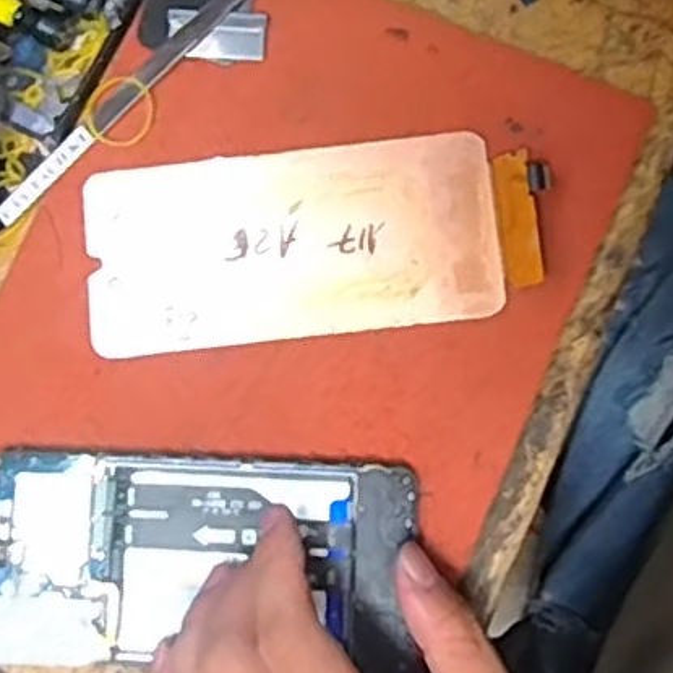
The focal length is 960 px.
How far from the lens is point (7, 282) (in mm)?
377

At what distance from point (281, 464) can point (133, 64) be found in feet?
0.548

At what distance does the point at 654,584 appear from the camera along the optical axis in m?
0.450

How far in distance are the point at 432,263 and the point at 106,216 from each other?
128mm

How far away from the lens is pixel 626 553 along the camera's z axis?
20.52 inches

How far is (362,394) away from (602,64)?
0.162m

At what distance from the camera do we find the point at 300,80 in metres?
0.375

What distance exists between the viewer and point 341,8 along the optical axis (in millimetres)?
376

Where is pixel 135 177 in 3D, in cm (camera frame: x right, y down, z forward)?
(-7.9, -6.3, 37.3)

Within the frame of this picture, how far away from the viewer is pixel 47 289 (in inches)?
14.69

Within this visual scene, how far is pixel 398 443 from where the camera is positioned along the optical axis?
36.5cm

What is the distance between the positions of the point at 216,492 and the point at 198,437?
0.075ft

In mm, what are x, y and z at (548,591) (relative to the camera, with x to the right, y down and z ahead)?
(116, 138, 548)

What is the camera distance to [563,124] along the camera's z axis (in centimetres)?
37.0

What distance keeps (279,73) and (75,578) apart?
0.205 metres

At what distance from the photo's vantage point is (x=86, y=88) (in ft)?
1.236

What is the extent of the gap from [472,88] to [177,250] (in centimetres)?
13.2

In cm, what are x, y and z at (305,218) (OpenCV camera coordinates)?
(-1.2, -4.6, 37.0)
